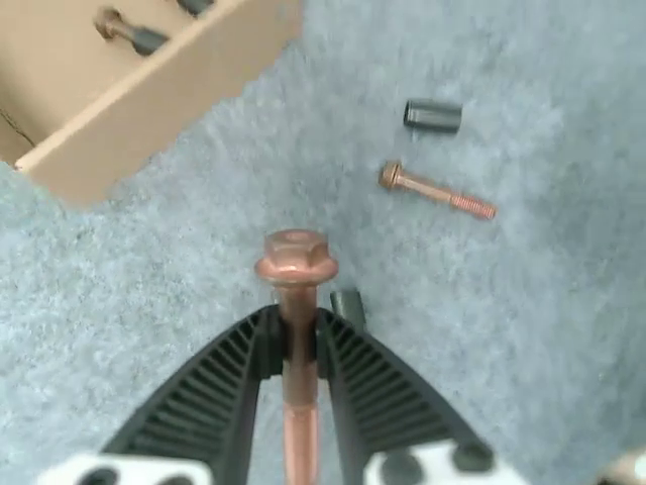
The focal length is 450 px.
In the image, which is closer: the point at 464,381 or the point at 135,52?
the point at 464,381

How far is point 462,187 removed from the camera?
0.296 metres

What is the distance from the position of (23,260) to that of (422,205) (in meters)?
0.254

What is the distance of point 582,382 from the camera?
10.71 inches

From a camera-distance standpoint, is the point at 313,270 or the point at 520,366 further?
the point at 520,366

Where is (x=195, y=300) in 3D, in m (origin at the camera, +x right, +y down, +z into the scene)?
(-0.078, 0.036, 0.280)

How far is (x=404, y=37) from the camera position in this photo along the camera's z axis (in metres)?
0.316

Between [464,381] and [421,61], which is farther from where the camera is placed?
[421,61]

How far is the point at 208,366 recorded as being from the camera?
4.00 inches

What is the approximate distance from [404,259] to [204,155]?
147 mm

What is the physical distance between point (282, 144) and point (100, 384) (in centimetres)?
18.4

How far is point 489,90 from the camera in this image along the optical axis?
308 mm

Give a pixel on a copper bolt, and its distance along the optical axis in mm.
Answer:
(295,265), 107 mm

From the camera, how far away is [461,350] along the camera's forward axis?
0.276 meters

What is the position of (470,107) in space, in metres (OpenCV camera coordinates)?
(0.100, -0.091, 0.306)

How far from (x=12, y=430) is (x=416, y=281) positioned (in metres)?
0.254

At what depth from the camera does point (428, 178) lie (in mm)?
297

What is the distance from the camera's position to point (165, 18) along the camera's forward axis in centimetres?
31.7
